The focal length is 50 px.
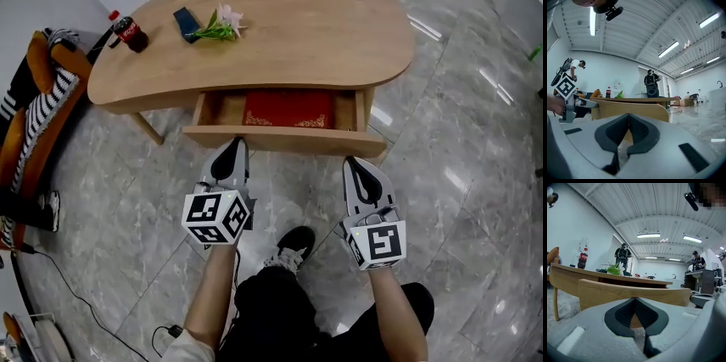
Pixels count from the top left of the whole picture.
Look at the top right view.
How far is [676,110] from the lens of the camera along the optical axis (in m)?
1.971

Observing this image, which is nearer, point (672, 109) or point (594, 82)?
point (594, 82)

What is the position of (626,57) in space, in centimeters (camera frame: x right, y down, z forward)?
(-53.8, -179.2, 260.8)

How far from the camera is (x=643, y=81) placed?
310.3cm

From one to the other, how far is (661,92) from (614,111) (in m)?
4.236

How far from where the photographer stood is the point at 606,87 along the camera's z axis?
6.473 feet

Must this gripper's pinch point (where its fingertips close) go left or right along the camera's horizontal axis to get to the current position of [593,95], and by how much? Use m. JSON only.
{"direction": "left", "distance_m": 1.168}

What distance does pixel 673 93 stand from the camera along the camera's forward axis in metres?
4.644

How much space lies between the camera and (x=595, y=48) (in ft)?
5.903

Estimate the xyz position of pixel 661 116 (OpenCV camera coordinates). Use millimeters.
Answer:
(55, 59, 105)

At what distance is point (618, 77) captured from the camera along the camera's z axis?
232.2cm

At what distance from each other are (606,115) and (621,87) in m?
2.191

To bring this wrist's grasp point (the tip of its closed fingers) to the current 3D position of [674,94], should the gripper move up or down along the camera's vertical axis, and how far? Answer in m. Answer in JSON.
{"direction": "down", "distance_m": 0.475}

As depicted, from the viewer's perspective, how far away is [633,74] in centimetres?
279.8

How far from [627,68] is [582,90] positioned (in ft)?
7.772

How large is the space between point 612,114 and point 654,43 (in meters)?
3.053

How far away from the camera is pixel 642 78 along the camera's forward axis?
3163 millimetres

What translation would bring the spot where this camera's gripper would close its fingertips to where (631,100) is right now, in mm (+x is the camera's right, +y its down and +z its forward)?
(-3, 3, 141)

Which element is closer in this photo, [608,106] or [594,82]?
[608,106]

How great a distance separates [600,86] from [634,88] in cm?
155.5

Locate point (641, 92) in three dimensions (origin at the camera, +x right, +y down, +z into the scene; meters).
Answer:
(0.193, 0.135, 2.155)

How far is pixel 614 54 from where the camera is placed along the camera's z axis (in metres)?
2.340

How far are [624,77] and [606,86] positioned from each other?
95.5 cm

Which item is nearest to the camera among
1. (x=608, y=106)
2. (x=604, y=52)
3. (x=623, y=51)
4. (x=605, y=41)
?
(x=608, y=106)

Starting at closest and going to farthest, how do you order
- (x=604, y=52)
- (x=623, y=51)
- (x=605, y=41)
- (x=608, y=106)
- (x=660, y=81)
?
1. (x=608, y=106)
2. (x=605, y=41)
3. (x=604, y=52)
4. (x=623, y=51)
5. (x=660, y=81)

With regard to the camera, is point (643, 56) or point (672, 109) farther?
point (643, 56)

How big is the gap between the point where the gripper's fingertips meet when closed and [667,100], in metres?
0.185
